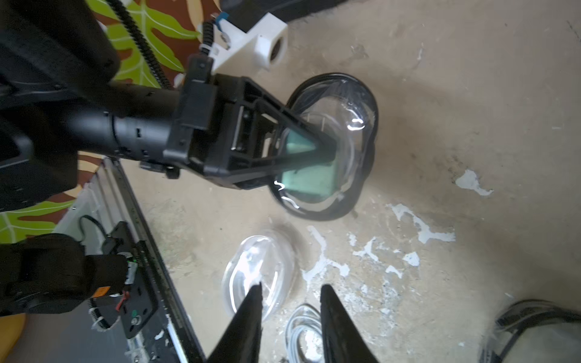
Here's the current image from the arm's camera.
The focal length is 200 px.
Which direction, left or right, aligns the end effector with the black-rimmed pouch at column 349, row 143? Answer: Right.
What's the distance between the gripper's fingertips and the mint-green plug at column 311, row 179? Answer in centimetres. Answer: 8.1 centimetres.
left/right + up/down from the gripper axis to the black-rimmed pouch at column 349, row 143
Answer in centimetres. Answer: Right: 4.5 centimetres, up: 4.2 centimetres.
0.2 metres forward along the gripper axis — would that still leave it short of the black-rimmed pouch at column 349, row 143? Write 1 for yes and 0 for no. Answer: 0
